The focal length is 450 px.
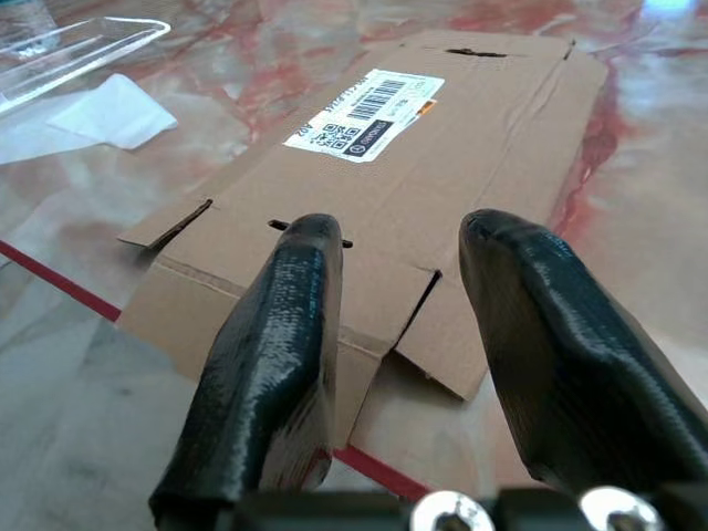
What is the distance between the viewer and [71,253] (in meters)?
0.20

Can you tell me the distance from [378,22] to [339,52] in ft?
0.24

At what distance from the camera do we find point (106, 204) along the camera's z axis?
0.22m

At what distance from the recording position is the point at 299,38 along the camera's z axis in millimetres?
381

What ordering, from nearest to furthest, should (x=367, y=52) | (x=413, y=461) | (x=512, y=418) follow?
1. (x=512, y=418)
2. (x=413, y=461)
3. (x=367, y=52)

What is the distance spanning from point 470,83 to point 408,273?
15.6cm

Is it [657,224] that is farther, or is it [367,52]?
[367,52]

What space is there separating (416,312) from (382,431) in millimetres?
38

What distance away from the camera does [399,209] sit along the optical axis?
7.21 inches

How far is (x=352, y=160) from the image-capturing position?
21.3 cm

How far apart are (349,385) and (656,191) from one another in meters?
0.16

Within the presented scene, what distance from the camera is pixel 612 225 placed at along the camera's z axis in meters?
0.18

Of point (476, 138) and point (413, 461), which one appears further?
point (476, 138)

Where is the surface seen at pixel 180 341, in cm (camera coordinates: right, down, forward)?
(-5.8, 2.7, 15.2)

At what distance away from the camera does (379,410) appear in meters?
0.13

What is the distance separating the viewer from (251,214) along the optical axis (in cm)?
19.1

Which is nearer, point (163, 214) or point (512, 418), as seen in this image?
point (512, 418)

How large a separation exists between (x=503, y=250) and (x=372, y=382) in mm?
68

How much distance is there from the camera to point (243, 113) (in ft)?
0.92

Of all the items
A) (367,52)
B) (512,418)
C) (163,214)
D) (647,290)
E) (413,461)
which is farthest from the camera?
(367,52)

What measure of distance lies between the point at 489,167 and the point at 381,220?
0.06 m

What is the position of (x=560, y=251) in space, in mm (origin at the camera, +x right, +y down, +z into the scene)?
(32, -1, 69)

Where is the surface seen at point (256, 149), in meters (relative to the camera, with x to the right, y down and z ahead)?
(-0.053, -0.060, 0.242)
